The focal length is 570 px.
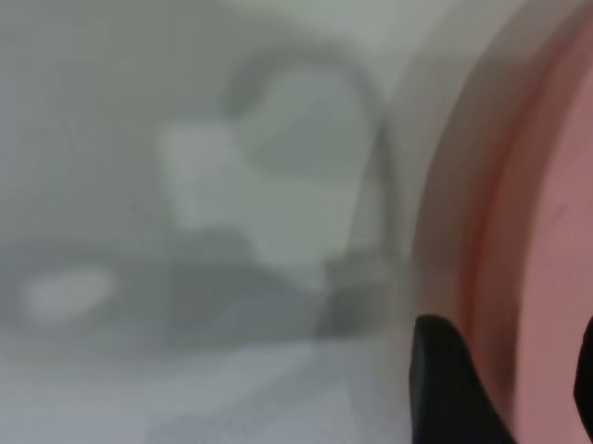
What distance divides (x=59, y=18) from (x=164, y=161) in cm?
3.1

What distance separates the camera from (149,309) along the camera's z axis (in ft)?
0.387

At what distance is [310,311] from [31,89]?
75 mm

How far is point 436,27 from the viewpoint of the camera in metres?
0.139

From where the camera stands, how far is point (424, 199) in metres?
0.146

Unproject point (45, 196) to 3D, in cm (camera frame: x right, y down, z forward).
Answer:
(-4.7, -0.6, 10.5)

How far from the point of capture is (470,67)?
0.146 m

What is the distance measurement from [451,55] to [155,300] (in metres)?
0.093

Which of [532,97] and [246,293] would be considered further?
[532,97]

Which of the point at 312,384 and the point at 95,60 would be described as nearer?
the point at 95,60

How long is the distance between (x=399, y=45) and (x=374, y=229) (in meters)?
0.044

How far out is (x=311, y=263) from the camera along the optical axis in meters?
0.133

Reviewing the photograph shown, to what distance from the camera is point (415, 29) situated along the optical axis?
0.136 meters

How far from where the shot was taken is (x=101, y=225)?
0.111m

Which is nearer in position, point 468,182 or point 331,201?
point 331,201

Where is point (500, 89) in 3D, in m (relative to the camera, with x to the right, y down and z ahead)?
(0.052, -0.037, 0.151)

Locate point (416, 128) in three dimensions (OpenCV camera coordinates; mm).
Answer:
(28, -25, 141)

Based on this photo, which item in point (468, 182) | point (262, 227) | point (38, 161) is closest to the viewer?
point (38, 161)

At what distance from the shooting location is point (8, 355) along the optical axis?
0.347 feet

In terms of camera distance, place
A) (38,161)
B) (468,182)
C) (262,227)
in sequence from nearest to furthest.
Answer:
(38,161) → (262,227) → (468,182)

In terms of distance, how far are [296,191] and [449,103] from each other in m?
0.049

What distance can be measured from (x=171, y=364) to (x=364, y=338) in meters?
0.049

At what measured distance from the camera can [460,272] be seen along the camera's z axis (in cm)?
15.4
